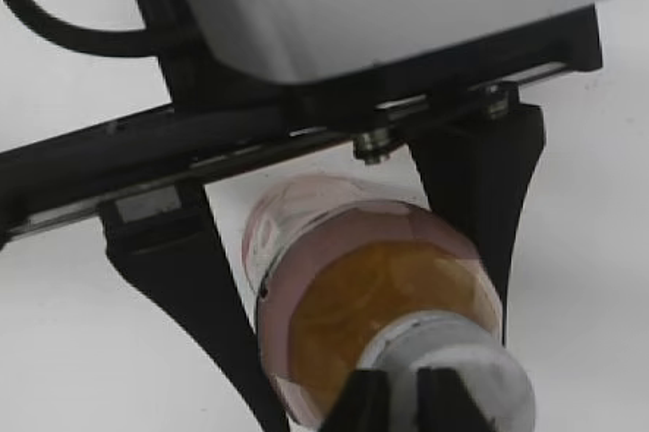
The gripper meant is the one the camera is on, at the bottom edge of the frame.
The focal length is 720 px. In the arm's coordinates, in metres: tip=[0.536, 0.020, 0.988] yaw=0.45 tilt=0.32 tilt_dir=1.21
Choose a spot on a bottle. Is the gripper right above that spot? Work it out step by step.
Bottle: at (366, 295)
Going straight down, the gripper lands at: (287, 239)
Offset right in the image ≈ 0.000 m
Offset up in the image ≈ 0.016 m, after correcting for the viewing angle (in raw pixels, the point is below the landing spot)
Image right, in the arm's axes = (cos(yaw), sin(yaw)) = (cos(0.45), sin(0.45)) = (0.900, 0.435)
Image up, in the arm's axes = (-sin(yaw), cos(yaw)) = (-0.435, 0.900)
Move = offset right × image right + offset up × image up = 0.000 × (0.900, 0.435) + 0.016 × (-0.435, 0.900) = (-0.007, 0.014) m
Goal = tip + move = (0.536, 0.020) + (-0.007, 0.014) = (0.529, 0.034) m
Length of the move = √((-0.007)² + 0.014²) = 0.016 m
Lined up (within 0.02 m)? 0.016 < 0.02, so yes
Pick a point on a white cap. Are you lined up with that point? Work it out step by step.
White cap: at (495, 384)
Going straight down, the gripper lands at: (287, 239)
Offset right in the image ≈ 0.013 m
Offset up in the image ≈ 0.008 m, after correcting for the viewing angle (in raw pixels, the point is below the landing spot)
Image right, in the arm's axes = (cos(yaw), sin(yaw)) = (cos(0.45), sin(0.45)) = (0.900, 0.435)
Image up, in the arm's axes = (-sin(yaw), cos(yaw)) = (-0.435, 0.900)
Move = offset right × image right + offset up × image up = 0.013 × (0.900, 0.435) + 0.008 × (-0.435, 0.900) = (0.008, 0.013) m
Goal = tip + move = (0.536, 0.020) + (0.008, 0.013) = (0.544, 0.033) m
Length of the move = √(0.008² + 0.013²) = 0.015 m
Lined up (within 0.02 m)? 0.015 < 0.02, so yes
